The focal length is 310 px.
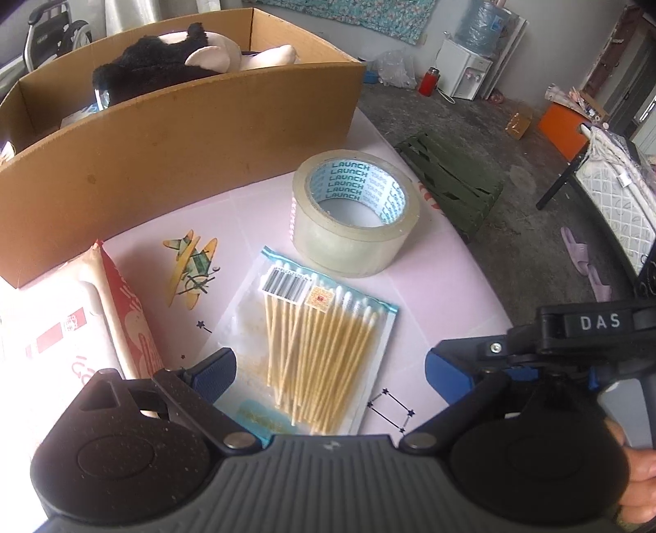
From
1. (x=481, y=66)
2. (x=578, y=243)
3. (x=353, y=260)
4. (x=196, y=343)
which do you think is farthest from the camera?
(x=481, y=66)

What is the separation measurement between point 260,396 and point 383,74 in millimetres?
1910

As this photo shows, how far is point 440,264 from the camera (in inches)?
10.58

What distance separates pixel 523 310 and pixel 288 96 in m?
1.018

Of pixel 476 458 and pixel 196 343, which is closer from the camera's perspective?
pixel 476 458

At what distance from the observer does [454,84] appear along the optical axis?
160.7cm

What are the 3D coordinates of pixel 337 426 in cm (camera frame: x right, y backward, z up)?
(0.4, -18.5, -9.7)

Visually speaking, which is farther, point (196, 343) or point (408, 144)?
point (408, 144)

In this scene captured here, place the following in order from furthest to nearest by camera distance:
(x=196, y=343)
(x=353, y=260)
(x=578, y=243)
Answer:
1. (x=578, y=243)
2. (x=353, y=260)
3. (x=196, y=343)

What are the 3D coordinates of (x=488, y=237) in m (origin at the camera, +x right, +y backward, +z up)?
(0.596, -1.045, 0.160)

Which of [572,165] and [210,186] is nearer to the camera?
[210,186]

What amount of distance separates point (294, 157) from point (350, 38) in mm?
1659

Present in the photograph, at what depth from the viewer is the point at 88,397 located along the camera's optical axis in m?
0.069

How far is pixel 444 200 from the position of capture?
2.017 feet

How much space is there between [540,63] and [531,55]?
0.184 m

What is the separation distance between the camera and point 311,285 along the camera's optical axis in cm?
23.9

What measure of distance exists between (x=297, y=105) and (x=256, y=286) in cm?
16.4

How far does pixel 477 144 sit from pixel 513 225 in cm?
57.5

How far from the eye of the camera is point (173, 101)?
0.174 m

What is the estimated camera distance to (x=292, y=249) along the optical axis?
261 mm

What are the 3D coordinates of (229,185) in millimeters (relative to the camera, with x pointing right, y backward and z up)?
(-99, -278, 92)

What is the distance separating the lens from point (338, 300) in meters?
0.235

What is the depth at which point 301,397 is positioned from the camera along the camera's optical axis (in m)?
0.193
